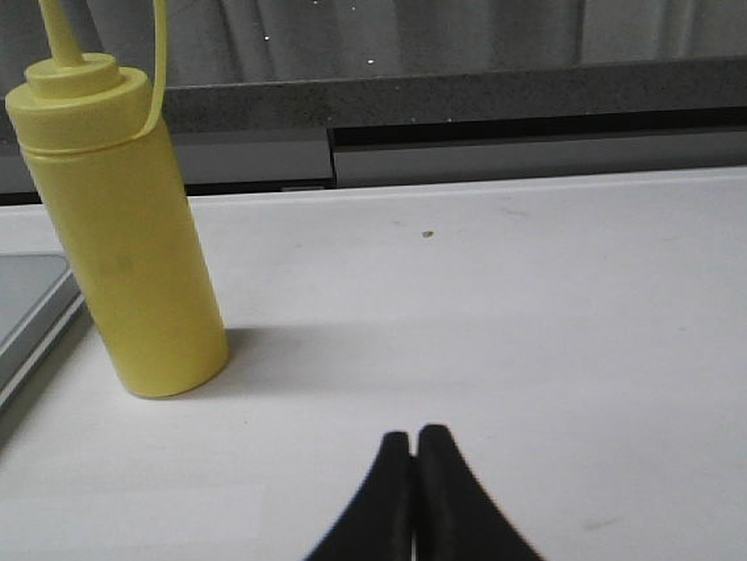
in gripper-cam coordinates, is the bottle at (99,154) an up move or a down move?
Up.
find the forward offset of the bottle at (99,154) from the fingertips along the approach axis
18.1 cm.
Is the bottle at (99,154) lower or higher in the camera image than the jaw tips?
Higher.
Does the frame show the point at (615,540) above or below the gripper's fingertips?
Below.
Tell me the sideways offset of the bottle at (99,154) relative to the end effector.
Left by 13.8 cm.
